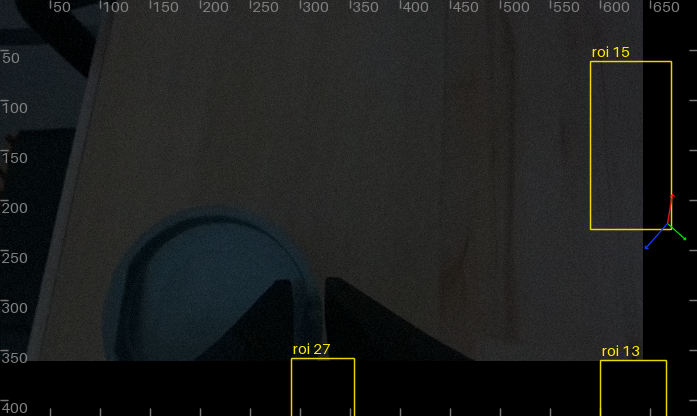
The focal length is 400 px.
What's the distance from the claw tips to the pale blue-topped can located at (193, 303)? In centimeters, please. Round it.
approx 3 centimeters
